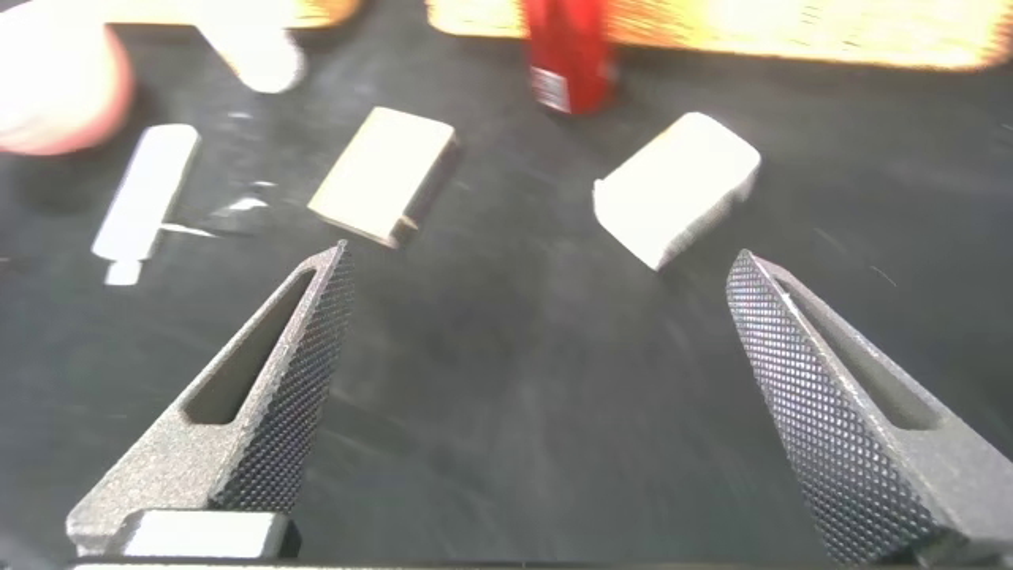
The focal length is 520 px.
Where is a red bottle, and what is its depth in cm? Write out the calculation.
Position in the image: (572, 49)
Endpoints: (531, 59), (611, 50)
Size in pixels = √((611 - 531)² + (59 - 50)²) = 81 px
Physical size ≈ 5.2 cm
Distance = focal length · physical size / size in pixels = 520 · 5.2 / 81 = 33.4 cm
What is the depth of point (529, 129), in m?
0.373
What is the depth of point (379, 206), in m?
0.355
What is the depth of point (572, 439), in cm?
28.0
